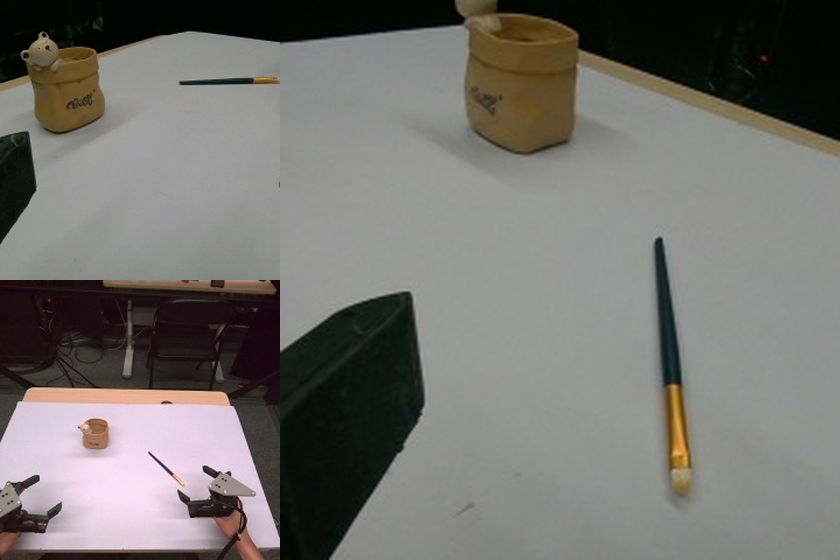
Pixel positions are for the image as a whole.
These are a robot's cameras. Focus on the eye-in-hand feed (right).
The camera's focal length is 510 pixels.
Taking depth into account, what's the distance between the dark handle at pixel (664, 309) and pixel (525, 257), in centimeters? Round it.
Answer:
8 cm
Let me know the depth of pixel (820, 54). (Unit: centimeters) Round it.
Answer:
162 cm
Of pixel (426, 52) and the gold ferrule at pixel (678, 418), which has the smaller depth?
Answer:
the gold ferrule at pixel (678, 418)
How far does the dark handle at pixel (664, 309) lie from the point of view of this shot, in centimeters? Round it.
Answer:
23 cm
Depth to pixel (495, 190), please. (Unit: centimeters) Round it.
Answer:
33 cm
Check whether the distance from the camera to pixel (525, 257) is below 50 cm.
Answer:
yes
